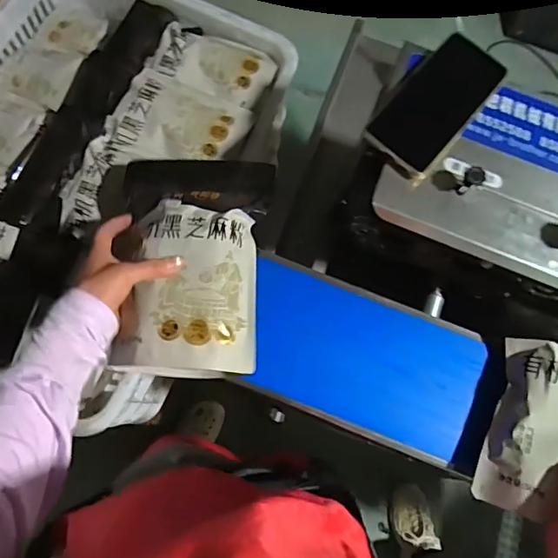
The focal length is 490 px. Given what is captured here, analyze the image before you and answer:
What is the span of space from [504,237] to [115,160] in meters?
0.464

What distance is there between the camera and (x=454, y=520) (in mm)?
1383

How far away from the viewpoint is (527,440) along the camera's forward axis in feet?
1.551

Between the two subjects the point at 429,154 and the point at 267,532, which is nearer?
the point at 267,532

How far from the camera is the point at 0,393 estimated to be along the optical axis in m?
0.369

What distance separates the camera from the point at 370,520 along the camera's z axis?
1282mm

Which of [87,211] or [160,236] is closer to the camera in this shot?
[160,236]

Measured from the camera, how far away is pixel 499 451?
48.3cm

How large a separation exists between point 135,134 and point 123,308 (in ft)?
0.872

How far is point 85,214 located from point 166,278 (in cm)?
20.6

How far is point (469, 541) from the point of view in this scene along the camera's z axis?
1.357 meters

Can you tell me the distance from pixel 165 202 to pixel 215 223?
6.6cm

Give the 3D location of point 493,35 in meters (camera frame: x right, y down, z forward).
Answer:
(0.756, -0.860, 1.714)

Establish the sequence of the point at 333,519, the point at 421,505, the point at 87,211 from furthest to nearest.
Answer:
1. the point at 421,505
2. the point at 87,211
3. the point at 333,519

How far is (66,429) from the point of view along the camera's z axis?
38.2cm

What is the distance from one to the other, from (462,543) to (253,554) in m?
1.390

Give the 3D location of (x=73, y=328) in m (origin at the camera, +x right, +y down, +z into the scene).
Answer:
(-0.178, 0.042, 0.420)

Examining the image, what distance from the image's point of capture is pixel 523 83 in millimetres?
1739

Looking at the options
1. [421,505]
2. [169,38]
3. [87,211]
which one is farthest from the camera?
[421,505]

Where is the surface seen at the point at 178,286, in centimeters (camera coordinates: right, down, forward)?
(-9.9, 0.7, 47.8)

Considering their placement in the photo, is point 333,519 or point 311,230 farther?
point 311,230

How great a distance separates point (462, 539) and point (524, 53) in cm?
158.4

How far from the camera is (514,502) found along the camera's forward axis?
0.456 meters
